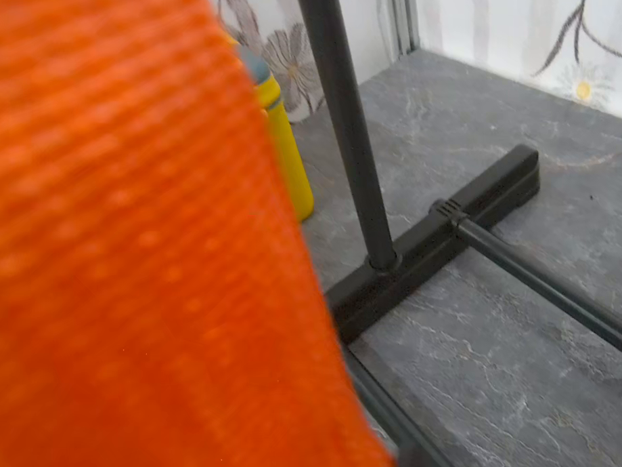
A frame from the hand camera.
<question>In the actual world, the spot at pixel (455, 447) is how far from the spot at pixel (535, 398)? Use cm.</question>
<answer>6.9 cm</answer>
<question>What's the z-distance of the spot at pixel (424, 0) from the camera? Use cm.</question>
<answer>72.2 cm</answer>
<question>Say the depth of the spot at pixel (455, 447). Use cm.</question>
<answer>29.7 cm</answer>
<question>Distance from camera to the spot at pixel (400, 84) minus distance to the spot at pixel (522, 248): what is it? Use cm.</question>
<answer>26.7 cm</answer>
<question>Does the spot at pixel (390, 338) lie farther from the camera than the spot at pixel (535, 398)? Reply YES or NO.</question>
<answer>YES</answer>
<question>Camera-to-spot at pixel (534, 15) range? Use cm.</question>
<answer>57.3 cm</answer>
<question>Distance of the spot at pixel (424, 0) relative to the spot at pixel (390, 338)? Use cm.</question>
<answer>55.5 cm</answer>
